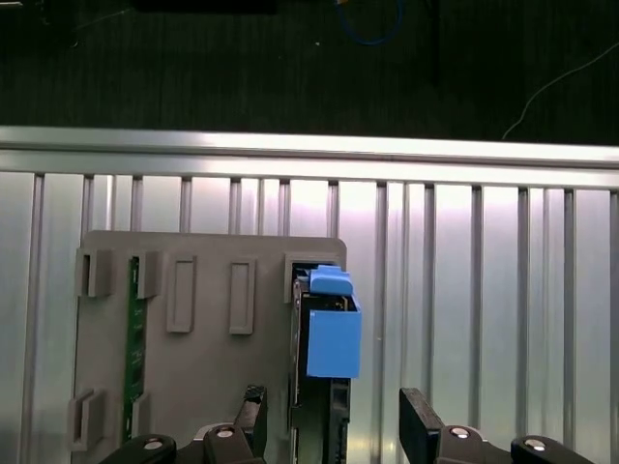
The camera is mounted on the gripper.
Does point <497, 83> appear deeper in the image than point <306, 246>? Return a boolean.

true

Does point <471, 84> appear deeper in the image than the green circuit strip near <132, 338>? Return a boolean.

true

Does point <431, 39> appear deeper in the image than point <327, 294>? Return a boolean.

true

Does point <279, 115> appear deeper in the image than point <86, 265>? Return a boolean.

true

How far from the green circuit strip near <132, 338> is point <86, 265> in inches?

2.5 inches

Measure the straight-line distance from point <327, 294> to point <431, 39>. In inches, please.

48.4 inches

